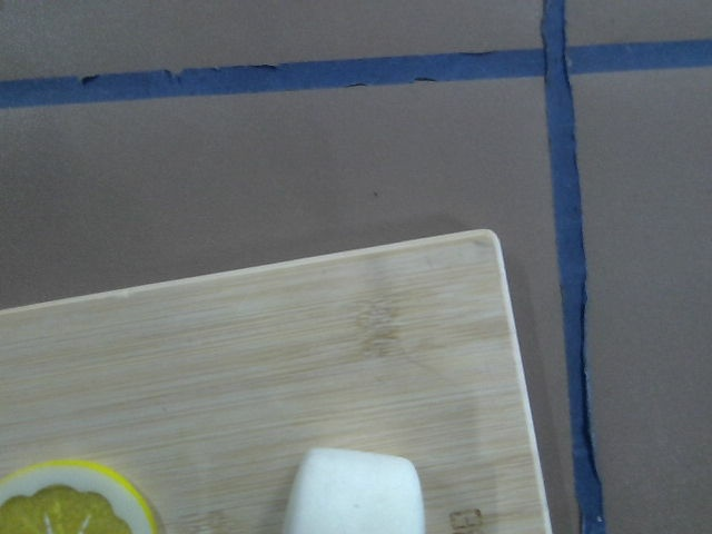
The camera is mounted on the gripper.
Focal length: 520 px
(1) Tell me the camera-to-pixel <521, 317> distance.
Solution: 17.7 centimetres
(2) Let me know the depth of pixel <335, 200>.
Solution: 17.8 centimetres
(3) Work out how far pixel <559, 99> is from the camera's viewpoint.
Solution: 18.0 centimetres
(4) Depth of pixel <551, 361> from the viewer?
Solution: 17.7 centimetres
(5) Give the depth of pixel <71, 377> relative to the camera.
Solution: 16.1 centimetres
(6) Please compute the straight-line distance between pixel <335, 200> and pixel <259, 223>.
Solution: 2.7 centimetres
